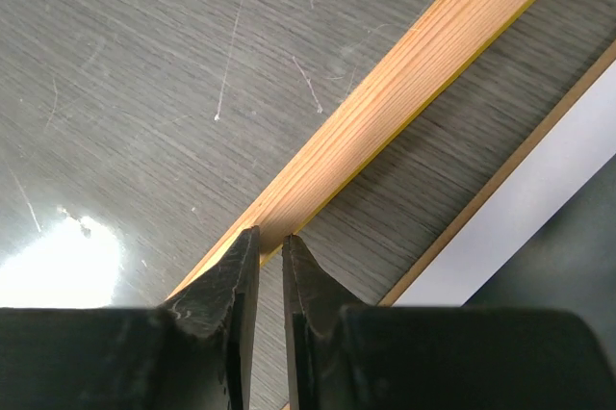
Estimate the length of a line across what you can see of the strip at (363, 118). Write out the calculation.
True span ≈ 1.9 cm
Opposite edges: (345, 100), (387, 143)
Span in the image = √((387 − 345)² + (143 − 100)²) = 60 px
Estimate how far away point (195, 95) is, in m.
0.172
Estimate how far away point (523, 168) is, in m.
0.123
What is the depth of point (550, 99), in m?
0.120
